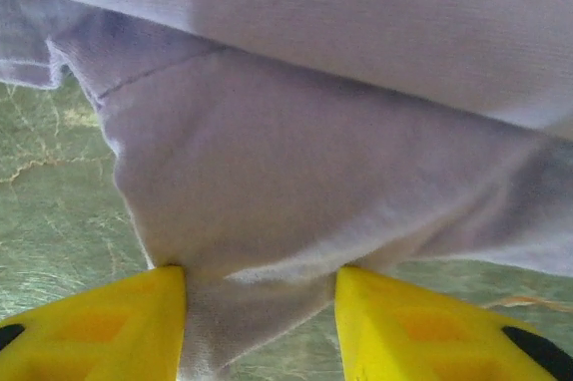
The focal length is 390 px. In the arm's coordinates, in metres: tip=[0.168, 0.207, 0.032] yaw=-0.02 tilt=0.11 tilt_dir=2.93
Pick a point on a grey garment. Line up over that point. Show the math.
Grey garment: at (269, 174)
Spot straight below the gripper: (263, 276)
Error right in the image ≈ 0.000 m
Error up in the image ≈ 0.025 m
Image right, in the arm's axes = (cos(yaw), sin(yaw)) = (cos(-0.02), sin(-0.02)) = (1.000, -0.020)
Image up, in the arm's axes = (-sin(yaw), cos(yaw)) = (0.020, 1.000)
Move = error right × image right + error up × image up = 0.000 × (1.000, -0.020) + 0.025 × (0.020, 1.000) = (0.001, 0.025) m
Target = tip + move = (0.168, 0.207) + (0.001, 0.025) = (0.169, 0.232) m
Distance to move = √(0.001² + 0.025²) = 0.025 m
Lined up before the move (within 0.02 m)? 0.025 ≥ 0.02, so no
